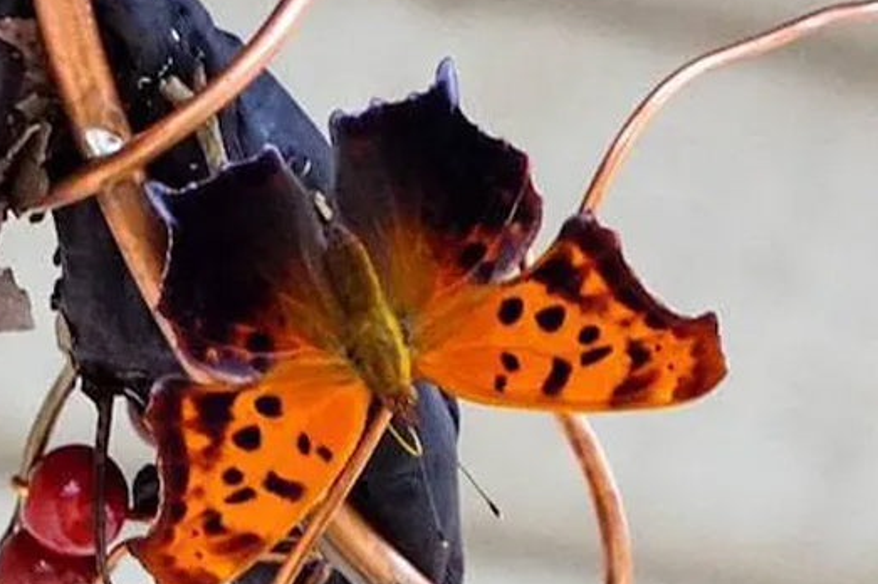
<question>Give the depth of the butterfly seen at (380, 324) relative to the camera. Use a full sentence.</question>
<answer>The butterfly seen at (380, 324) has a depth from the camera of 13.2 inches.</answer>
